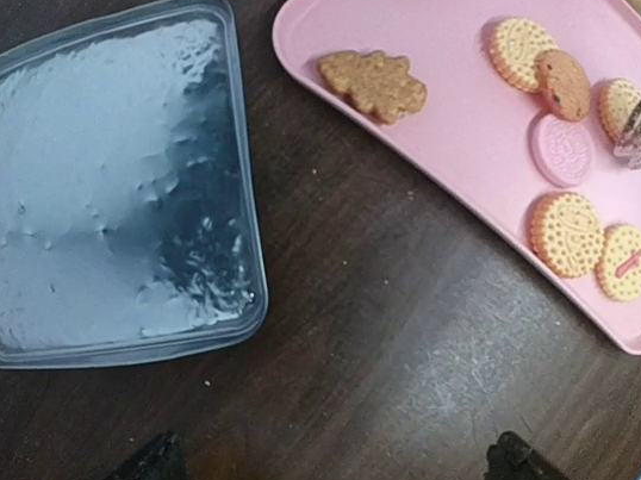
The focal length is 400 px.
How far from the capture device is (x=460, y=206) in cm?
19.9

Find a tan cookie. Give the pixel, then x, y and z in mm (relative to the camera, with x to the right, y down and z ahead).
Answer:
[620, 107], at (189, -86, 197)

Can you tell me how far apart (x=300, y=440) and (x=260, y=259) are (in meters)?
0.10

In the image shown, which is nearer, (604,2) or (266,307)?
(266,307)

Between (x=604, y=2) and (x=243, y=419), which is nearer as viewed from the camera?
(x=243, y=419)

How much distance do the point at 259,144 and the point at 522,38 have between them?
16.4cm

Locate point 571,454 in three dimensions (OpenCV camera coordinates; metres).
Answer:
(0.160, 0.137, 0.196)

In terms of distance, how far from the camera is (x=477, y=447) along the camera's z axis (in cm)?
19.3

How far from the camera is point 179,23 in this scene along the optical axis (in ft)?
0.64

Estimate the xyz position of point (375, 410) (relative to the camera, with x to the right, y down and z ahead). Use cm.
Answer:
(2.8, 8.7, 19.1)

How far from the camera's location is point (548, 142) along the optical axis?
19.6 centimetres

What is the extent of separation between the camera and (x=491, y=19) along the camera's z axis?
0.20 metres

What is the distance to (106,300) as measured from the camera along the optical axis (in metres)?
0.18

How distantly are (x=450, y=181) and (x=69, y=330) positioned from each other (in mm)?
214

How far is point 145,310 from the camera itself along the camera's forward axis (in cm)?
18.5

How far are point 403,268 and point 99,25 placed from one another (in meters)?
0.23

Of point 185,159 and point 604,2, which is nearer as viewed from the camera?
point 185,159

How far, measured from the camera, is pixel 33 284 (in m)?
0.18
